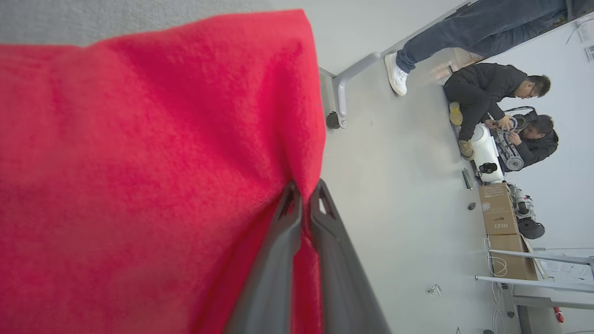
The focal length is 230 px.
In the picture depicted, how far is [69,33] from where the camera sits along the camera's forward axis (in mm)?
111

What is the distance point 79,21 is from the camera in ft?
0.38

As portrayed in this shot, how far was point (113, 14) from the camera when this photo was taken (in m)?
0.13
